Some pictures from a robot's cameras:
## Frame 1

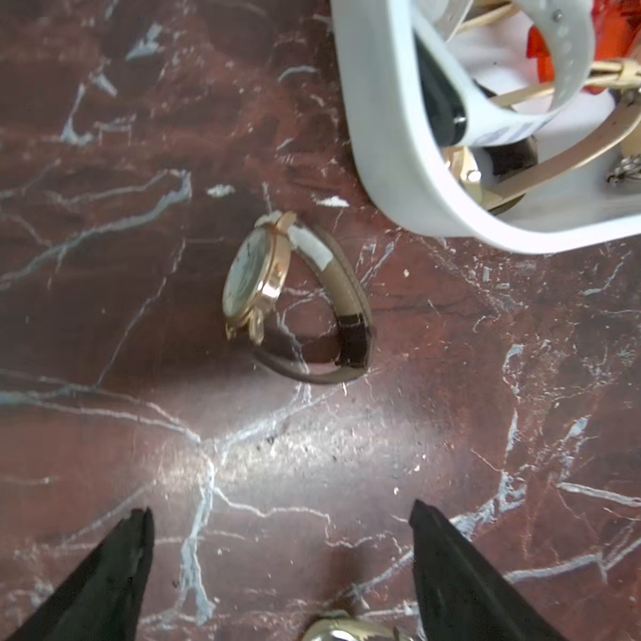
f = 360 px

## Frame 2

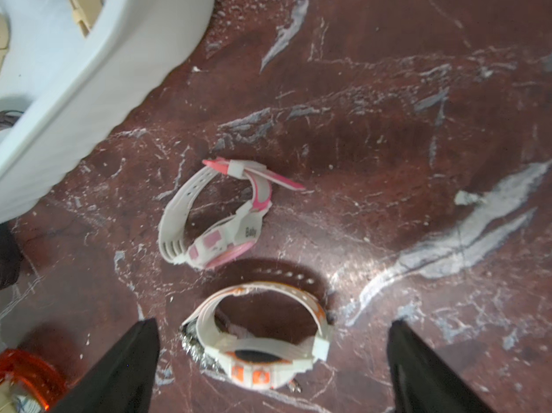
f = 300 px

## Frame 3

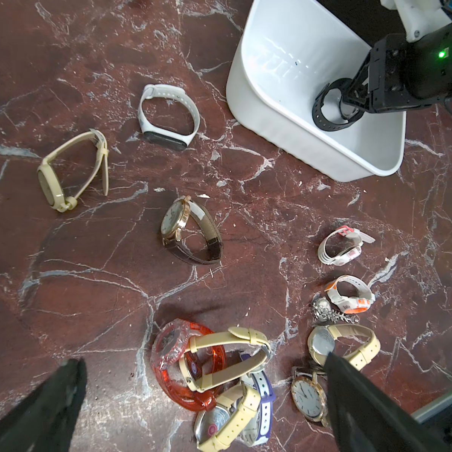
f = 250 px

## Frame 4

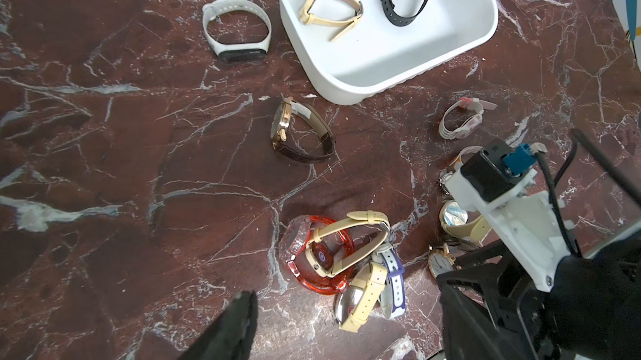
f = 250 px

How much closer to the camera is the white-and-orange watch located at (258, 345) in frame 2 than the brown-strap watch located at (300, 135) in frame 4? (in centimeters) 13.1
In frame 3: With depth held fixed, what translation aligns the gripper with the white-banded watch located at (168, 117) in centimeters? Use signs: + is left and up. 4.0, 6.1
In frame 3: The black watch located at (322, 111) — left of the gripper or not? nope
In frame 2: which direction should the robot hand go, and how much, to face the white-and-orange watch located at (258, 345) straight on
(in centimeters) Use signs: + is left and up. 0.5, -4.9
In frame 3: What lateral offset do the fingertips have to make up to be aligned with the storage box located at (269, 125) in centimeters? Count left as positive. -7.4
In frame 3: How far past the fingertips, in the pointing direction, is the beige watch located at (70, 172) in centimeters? 16.8
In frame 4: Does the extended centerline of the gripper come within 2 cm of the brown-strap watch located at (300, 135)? nope
